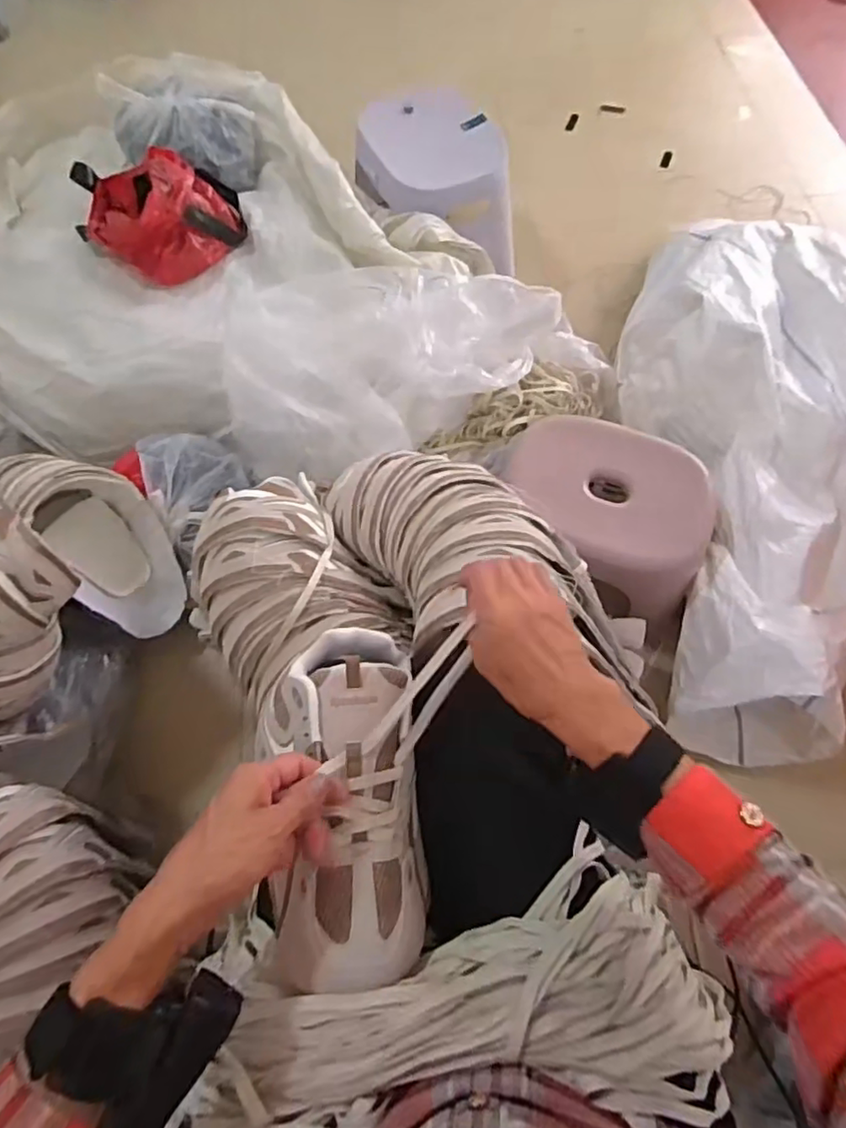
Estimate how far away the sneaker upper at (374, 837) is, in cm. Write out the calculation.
Edges: (326, 631), (356, 992)
Physical span ≈ 26.7 cm
Span in the image = √((356 - 326)² + (992 - 631)²) = 362 px
Focal length ≈ 620 px
Distance = focal length · physical span / span in the image = 620 · 26.7 / 362 = 45.7 cm
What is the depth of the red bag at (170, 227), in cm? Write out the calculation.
Edges: (76, 228), (247, 228)
Physical span ≈ 27.4 cm
Span in the image = 247 - 76 = 171 px
Distance = focal length · physical span / span in the image = 620 · 27.4 / 171 = 99.3 cm
